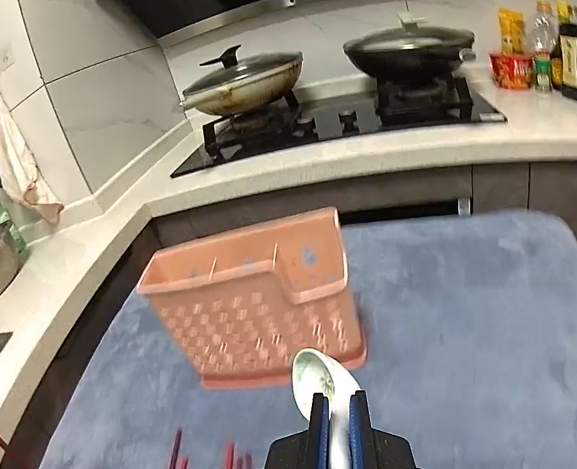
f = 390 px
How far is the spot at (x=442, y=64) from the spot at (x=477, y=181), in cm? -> 29.2 cm
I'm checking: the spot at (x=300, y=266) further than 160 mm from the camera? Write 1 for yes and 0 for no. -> 1
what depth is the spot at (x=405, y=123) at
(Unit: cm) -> 76.8 cm
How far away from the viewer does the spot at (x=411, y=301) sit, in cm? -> 41.7 cm
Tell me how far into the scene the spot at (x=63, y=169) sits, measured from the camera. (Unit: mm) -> 815 mm
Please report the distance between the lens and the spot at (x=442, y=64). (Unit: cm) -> 75.7 cm
